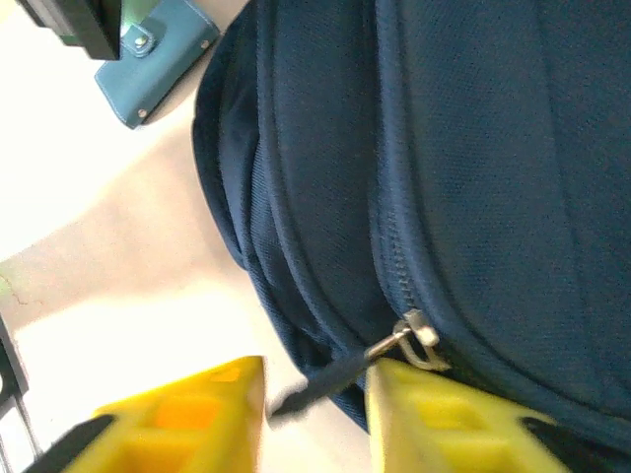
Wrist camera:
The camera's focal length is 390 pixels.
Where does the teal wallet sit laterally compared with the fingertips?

Just about 12.4 cm to the left.

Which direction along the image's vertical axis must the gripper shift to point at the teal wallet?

The gripper should go up.

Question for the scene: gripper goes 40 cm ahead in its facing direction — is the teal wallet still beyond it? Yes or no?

no

